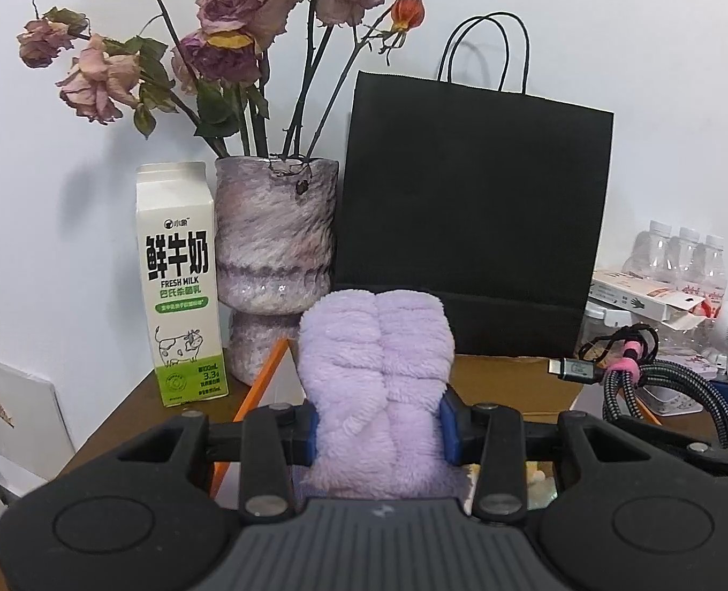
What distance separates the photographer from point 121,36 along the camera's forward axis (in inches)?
15.75

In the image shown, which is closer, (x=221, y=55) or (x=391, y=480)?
(x=391, y=480)

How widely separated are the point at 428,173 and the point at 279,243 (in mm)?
147

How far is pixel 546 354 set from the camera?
1.238 feet

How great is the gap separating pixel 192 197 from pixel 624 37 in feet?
1.845

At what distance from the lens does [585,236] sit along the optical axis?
1.106 ft

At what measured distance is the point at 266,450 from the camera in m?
0.080

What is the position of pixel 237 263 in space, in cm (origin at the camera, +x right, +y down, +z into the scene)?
(-11.7, -2.9, 35.5)

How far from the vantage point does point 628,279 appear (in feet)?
1.337

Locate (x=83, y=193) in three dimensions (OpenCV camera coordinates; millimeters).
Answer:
(-420, -149, 474)

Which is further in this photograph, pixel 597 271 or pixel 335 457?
pixel 597 271

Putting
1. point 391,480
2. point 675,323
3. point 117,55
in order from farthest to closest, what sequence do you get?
point 675,323
point 117,55
point 391,480

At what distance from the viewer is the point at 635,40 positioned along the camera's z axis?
36.2cm

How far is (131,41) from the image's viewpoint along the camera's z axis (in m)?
0.273

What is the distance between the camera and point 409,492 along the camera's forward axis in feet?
0.345

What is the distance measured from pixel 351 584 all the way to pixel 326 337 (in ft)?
0.319

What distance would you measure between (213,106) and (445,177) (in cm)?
22.5

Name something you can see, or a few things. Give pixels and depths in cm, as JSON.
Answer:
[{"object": "fluffy lilac plush slipper", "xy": [376, 389], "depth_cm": 12.2}]
